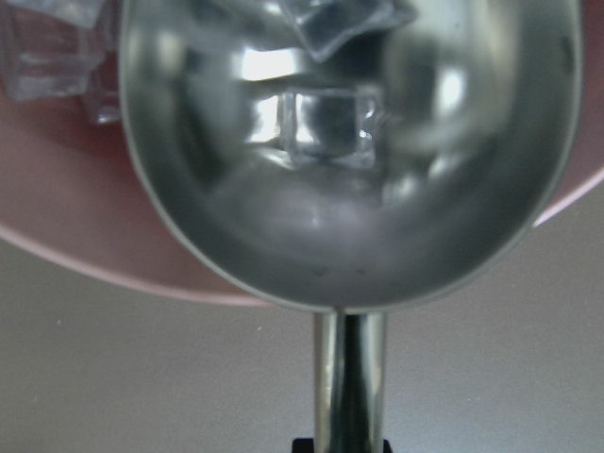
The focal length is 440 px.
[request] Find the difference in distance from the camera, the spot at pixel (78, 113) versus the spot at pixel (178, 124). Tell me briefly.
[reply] It's 3.3 centimetres deeper.
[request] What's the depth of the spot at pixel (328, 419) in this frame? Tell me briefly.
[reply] Roughly 9.7 centimetres.
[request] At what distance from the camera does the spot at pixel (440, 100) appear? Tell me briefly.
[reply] The spot at pixel (440, 100) sits about 10.4 centimetres away.
